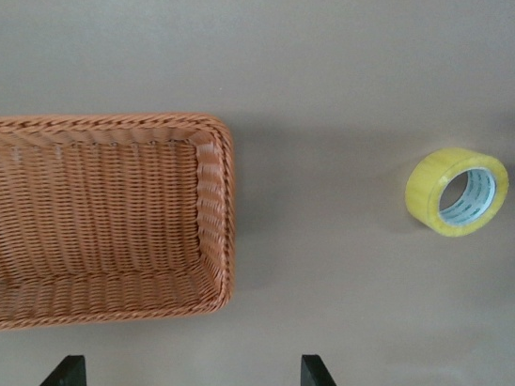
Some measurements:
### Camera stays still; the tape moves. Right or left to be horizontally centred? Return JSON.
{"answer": "left"}

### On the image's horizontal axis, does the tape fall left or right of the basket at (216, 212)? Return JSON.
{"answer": "right"}

